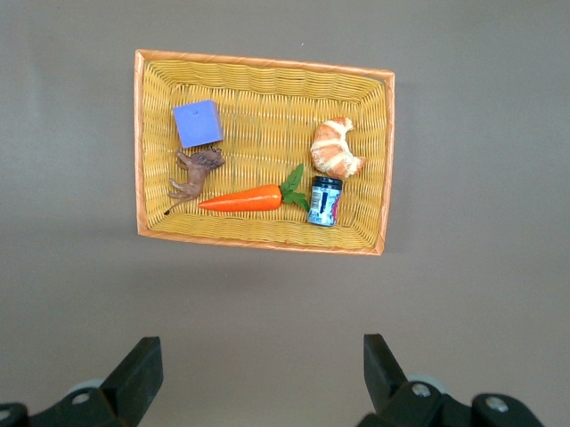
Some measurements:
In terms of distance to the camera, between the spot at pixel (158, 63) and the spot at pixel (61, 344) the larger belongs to the spot at pixel (61, 344).
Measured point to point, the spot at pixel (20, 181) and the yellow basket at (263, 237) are 43.9 centimeters apart.
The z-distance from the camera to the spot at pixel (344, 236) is 58.4 centimeters.
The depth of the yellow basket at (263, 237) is 56.0 centimeters.
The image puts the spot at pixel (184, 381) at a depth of 63.5 centimeters.
